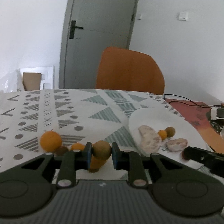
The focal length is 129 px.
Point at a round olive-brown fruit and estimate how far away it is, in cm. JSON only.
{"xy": [101, 149], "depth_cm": 13.0}
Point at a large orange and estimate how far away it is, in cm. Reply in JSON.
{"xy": [96, 164], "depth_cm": 18.1}
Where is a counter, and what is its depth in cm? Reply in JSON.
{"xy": [72, 110], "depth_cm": 31.5}
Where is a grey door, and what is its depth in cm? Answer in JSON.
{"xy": [98, 43], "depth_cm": 139.1}
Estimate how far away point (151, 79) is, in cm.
75.0
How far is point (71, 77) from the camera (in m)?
1.53
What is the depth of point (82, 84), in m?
1.62
